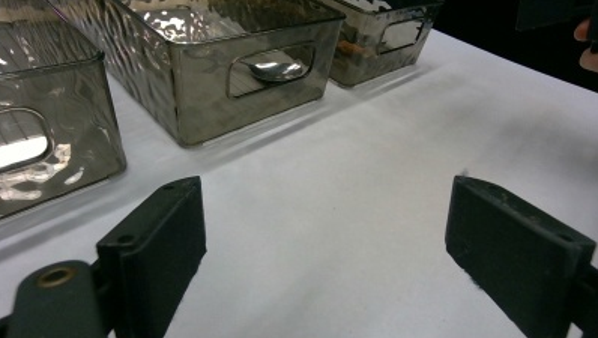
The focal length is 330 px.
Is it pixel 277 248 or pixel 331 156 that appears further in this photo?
pixel 331 156

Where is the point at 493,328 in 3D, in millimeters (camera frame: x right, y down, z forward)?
(102, 84, 169)

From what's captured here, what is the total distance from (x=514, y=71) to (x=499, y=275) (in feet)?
1.605

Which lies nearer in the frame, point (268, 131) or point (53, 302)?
point (53, 302)

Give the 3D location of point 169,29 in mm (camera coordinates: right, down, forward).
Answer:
(-149, -160, 374)

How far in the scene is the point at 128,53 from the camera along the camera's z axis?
0.233m

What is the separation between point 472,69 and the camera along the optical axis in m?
0.436

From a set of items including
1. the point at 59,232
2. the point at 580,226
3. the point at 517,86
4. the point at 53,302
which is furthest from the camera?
the point at 517,86

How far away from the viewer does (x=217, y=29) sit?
396mm

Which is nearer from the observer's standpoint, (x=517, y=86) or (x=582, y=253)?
(x=582, y=253)

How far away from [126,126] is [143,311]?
208 mm

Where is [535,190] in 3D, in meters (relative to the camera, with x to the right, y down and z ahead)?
(0.194, 0.017, 0.264)

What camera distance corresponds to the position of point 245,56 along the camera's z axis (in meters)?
0.212

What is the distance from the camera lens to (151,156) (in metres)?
0.220

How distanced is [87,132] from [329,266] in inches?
5.84

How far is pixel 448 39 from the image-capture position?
1.686 feet

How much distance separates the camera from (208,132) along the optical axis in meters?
0.233

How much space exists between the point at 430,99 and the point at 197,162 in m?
0.259

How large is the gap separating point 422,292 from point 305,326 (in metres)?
0.070

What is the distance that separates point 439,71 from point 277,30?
0.911 feet

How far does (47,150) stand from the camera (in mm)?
162

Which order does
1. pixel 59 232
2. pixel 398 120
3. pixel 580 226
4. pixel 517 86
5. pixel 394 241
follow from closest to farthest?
pixel 59 232, pixel 394 241, pixel 580 226, pixel 398 120, pixel 517 86

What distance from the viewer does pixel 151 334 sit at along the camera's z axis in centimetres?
6.7
